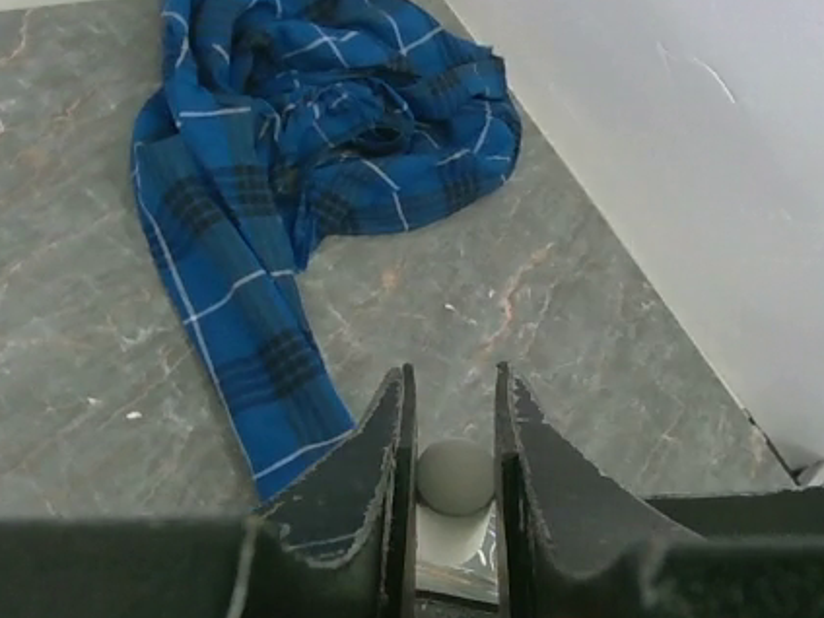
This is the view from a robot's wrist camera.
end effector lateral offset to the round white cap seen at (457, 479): Left by 0.1 cm.
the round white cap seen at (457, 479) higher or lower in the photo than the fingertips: Lower.
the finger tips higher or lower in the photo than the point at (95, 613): Higher.
